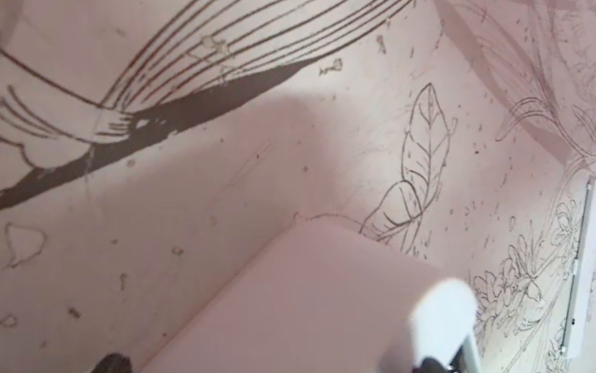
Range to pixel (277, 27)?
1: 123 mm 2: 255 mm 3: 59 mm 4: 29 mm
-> 1
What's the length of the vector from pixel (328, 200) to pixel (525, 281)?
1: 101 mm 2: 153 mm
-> 2
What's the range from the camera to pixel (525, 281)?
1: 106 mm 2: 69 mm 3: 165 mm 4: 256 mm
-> 4
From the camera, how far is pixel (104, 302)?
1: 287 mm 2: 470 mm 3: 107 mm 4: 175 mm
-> 3
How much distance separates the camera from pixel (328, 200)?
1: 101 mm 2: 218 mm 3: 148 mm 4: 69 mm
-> 3
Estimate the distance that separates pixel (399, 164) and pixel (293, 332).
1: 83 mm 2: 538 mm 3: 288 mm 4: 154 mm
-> 1
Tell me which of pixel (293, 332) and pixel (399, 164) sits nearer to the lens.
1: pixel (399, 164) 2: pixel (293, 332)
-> 2
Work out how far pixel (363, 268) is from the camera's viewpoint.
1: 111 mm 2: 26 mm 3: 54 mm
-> 1
